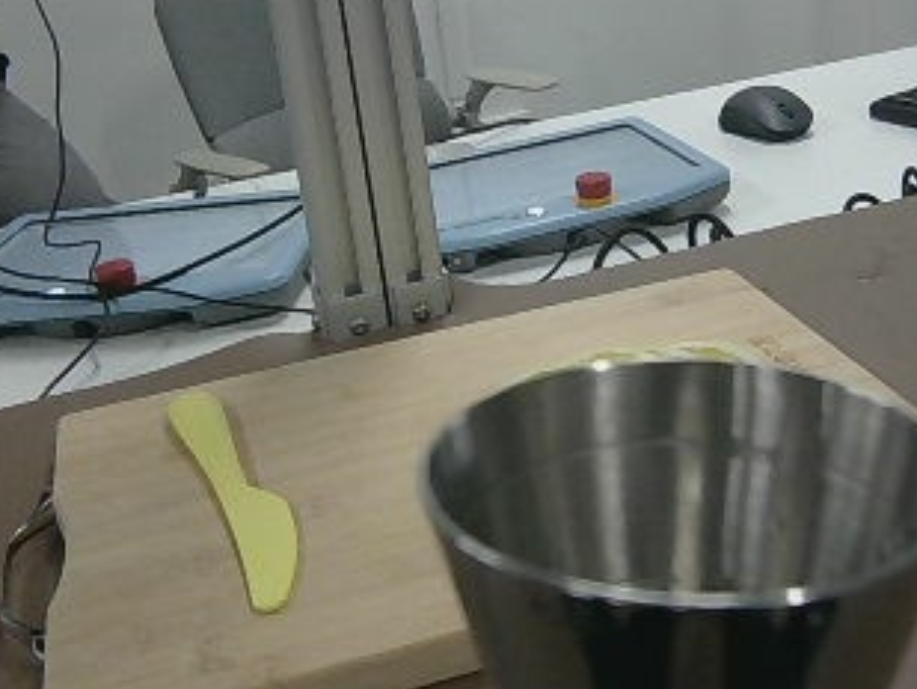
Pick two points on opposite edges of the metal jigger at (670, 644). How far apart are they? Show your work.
Real span ≈ 5.3 cm
Edges: (479, 644), (903, 644)
Apparent span = 903 − 479 = 424 px
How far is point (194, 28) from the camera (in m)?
2.016
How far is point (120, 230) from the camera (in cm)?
115.5
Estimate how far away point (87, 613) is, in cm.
46.4
